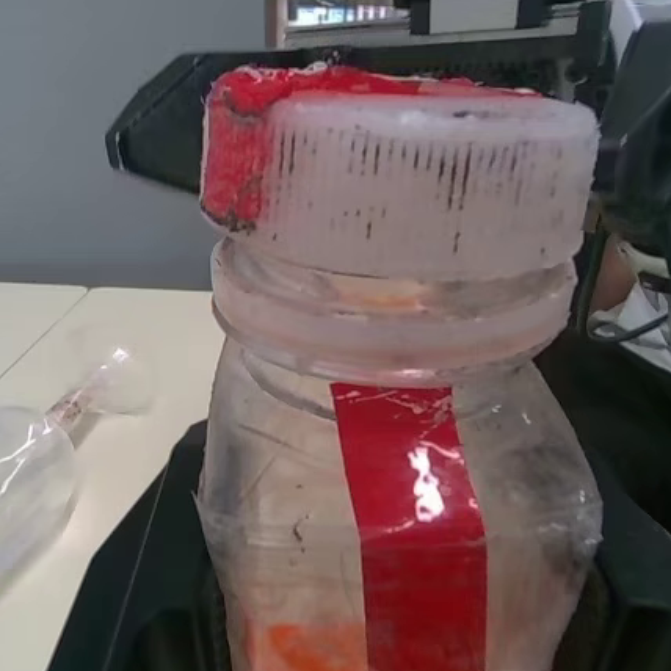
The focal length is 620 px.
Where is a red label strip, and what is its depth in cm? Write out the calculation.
Pixel: (419, 521)
Opposite edges: (362, 569), (485, 554)
Size in the image = √((485 - 362)² + (569 - 554)²) = 124 px
Real size ≈ 1.2 cm
Distance = focal length · real size / size in the image = 620 · 1.2 / 124 = 6.0 cm
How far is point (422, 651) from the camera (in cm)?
6.2
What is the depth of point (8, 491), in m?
0.296
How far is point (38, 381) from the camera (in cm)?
45.3
